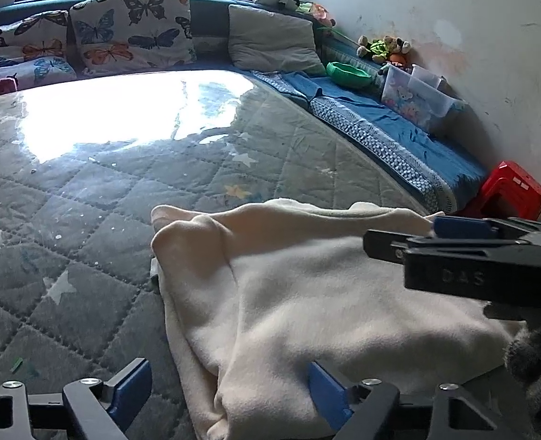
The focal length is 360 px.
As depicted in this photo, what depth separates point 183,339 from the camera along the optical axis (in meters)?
0.170

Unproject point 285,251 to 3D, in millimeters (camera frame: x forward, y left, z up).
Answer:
(229, -10, -20)

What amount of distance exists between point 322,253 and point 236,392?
126 millimetres

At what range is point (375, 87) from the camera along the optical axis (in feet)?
6.434

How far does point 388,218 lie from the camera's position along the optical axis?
11.36 inches

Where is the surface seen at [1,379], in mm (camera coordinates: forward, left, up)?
(129, 138, -77)

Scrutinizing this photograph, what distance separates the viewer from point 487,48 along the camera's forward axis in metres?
1.533

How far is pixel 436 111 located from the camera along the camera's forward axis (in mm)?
1690

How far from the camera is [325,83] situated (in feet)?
6.234

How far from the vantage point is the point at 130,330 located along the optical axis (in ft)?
0.584

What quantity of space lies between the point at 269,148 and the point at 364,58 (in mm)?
2027

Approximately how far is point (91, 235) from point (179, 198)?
8.0 centimetres

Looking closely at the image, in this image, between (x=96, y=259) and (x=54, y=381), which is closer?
(x=54, y=381)

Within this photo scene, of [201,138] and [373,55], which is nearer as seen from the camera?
[201,138]

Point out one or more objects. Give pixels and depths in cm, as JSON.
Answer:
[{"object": "cream garment", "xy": [305, 307], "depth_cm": 19.5}]

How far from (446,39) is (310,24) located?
860mm

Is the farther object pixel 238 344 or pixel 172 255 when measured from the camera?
pixel 172 255

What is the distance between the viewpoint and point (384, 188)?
1.283ft
